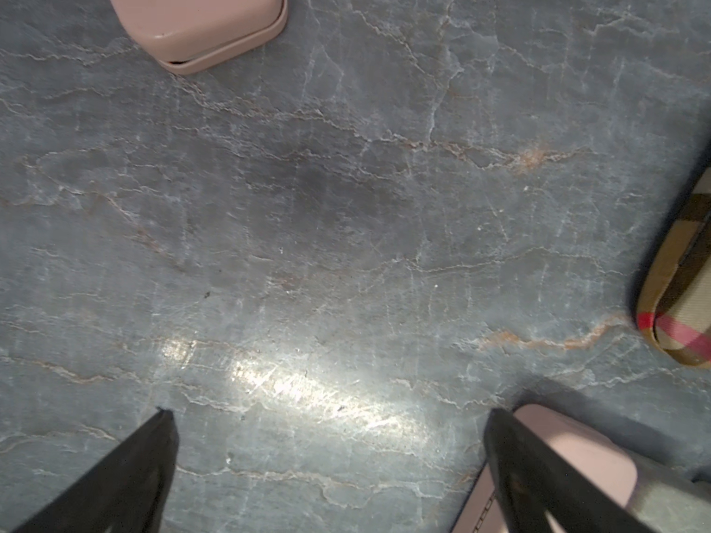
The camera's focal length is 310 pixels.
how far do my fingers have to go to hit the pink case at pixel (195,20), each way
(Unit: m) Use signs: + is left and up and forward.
[+0.051, +0.109, +0.086]

